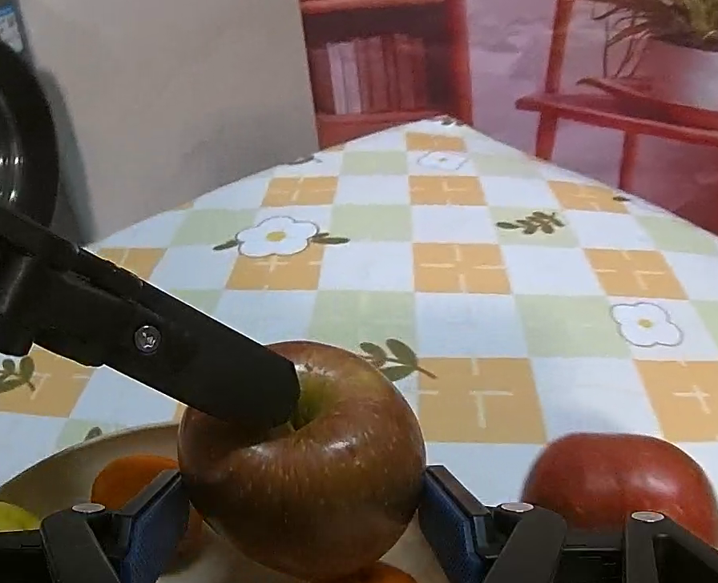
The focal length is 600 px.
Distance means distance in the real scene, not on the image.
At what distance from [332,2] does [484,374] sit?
594 millimetres

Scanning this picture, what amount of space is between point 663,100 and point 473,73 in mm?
268

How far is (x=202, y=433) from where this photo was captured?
125 mm

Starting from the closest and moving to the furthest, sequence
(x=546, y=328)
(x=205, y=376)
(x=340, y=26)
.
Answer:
1. (x=205, y=376)
2. (x=546, y=328)
3. (x=340, y=26)

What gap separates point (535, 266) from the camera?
349mm

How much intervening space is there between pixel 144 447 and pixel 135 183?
43.91 inches

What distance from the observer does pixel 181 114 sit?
3.685 feet

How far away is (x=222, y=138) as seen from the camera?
1.144m

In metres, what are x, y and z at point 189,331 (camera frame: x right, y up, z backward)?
(-0.032, -0.008, -0.111)

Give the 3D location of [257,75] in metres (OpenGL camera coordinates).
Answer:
(-0.182, 0.406, -1.060)

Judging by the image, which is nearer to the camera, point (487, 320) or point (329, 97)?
point (487, 320)

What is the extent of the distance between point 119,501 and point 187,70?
3.435 ft

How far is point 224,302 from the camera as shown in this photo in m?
0.333

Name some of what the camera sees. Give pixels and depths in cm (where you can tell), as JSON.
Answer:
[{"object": "shallow tan bowl", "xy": [50, 467], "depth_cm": 20.3}, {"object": "held apple", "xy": [302, 460], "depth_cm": 11.7}, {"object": "yellow-green fruit", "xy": [7, 519]}]

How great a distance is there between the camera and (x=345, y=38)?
28.48 inches

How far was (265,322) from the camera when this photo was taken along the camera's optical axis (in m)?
0.315

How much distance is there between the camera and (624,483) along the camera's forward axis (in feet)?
0.494

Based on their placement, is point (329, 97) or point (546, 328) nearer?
point (546, 328)
